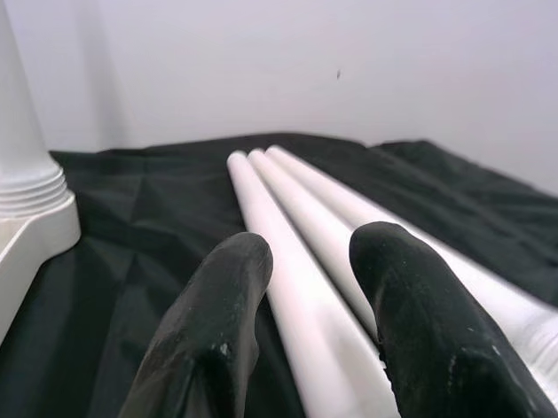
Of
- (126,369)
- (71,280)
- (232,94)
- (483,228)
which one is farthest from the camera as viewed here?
(232,94)

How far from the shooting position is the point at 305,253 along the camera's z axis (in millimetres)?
221

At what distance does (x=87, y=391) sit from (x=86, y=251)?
0.415 ft

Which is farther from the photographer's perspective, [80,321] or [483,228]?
[483,228]

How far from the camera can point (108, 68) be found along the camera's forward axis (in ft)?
1.361

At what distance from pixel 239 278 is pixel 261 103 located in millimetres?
435

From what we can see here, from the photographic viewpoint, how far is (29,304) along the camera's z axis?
21.7 centimetres

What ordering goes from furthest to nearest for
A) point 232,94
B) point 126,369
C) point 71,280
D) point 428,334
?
1. point 232,94
2. point 71,280
3. point 126,369
4. point 428,334

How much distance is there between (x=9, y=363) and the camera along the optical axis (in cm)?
18.0

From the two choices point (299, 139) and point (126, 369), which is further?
point (299, 139)

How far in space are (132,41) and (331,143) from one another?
29.2cm

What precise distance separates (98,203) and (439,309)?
0.302 m

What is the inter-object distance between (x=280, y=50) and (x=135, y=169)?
9.33 inches

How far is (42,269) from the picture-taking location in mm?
251

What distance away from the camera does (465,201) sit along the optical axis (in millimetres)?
377

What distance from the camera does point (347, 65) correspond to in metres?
0.493

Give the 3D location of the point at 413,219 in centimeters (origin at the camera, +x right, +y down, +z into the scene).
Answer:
(12.4, 0.9, 33.0)

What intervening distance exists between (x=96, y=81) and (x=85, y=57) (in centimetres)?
2.7

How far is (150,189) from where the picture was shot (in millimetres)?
347

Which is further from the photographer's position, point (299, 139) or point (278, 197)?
point (299, 139)

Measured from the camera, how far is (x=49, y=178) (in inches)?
10.24

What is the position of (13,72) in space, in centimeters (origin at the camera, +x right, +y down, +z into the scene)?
(-17.4, -9.0, 23.5)

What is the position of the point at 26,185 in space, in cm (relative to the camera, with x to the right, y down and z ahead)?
(-17.1, -1.6, 24.2)
